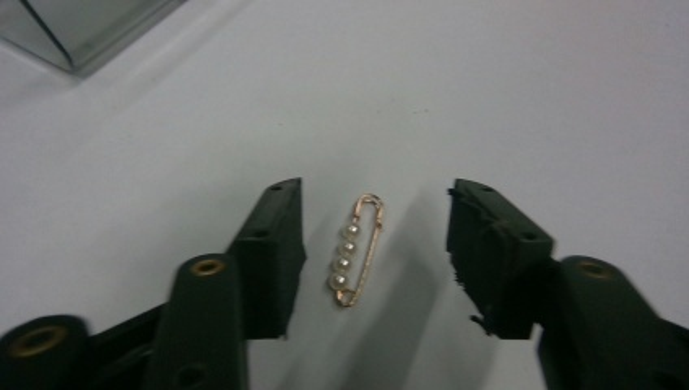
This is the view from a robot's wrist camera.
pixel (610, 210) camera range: 5 inches
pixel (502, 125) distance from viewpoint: 6 inches
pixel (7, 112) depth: 5 inches
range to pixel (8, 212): 5 inches
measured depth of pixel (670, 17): 8 inches
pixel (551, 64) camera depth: 7 inches
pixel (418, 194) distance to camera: 5 inches
